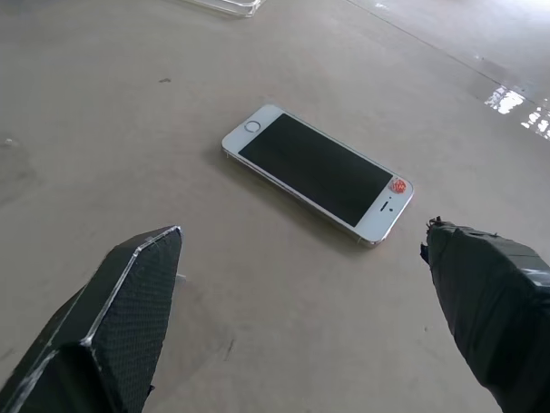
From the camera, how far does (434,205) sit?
8.50 inches

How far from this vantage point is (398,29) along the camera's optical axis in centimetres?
31.7

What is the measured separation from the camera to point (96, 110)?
24.1 centimetres

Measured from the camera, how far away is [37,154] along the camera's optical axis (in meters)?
0.22

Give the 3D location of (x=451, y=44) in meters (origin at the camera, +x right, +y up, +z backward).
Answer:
(0.153, 0.141, -0.310)

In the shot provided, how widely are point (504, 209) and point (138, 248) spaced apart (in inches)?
8.63

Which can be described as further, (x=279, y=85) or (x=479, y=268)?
(x=279, y=85)

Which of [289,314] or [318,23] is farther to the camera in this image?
[318,23]

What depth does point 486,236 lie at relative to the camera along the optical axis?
0.260 ft

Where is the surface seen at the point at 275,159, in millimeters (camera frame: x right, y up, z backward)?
(0, 29, -222)

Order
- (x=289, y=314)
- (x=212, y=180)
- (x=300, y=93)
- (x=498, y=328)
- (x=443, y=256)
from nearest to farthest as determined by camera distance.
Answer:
(x=498, y=328) < (x=443, y=256) < (x=289, y=314) < (x=212, y=180) < (x=300, y=93)

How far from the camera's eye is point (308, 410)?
150 mm

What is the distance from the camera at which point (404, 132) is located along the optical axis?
247 mm

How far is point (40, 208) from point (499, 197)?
27.0cm

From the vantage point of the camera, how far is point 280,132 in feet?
0.77

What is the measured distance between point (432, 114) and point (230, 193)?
0.521ft

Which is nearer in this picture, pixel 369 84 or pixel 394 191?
pixel 394 191

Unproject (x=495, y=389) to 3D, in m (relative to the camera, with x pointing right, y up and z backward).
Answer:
(0.044, -0.036, -0.071)

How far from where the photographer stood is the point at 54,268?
17.6 cm

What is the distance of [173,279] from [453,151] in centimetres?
21.4

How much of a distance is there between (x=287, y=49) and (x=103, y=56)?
0.14 m

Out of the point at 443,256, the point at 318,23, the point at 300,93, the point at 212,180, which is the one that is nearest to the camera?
the point at 443,256

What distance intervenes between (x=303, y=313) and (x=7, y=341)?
0.14 meters
